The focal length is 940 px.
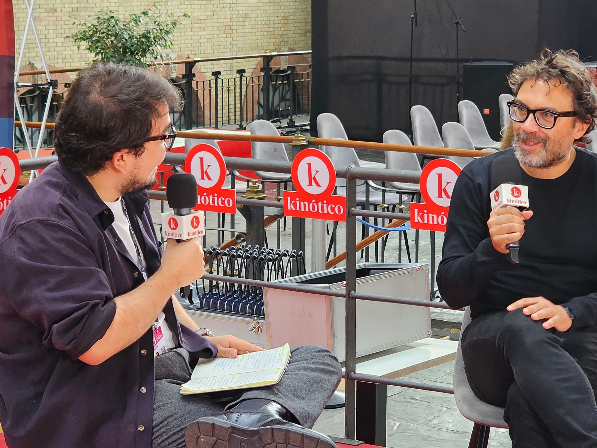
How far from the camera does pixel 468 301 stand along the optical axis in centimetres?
219

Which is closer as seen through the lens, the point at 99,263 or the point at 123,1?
the point at 99,263

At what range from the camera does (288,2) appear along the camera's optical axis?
1621 centimetres

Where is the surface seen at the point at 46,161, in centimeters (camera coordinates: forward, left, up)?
(326, 86, 22)

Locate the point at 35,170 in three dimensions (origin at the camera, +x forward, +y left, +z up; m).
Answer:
(3.79, 1.05, 0.22)

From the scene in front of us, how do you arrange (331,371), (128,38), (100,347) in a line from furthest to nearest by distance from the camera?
(128,38) > (331,371) > (100,347)

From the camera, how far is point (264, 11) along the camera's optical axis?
15.7m

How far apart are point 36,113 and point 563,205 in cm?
944

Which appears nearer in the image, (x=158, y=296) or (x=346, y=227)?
(x=158, y=296)

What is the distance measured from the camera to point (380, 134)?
1240 cm

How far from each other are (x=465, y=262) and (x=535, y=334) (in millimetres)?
236

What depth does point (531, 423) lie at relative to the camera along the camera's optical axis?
78.5 inches

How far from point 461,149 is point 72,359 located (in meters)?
5.10

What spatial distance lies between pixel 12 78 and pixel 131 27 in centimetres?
795

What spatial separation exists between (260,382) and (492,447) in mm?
2072

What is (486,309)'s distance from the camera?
2236mm

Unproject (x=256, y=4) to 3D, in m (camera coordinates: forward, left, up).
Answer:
(15.56, 0.69, 3.62)

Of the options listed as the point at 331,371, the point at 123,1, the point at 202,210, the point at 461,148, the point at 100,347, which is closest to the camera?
the point at 100,347

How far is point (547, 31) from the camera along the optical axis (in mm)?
11016

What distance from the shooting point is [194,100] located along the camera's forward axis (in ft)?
48.1

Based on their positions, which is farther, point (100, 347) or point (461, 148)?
point (461, 148)

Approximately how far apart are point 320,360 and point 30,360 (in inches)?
23.9
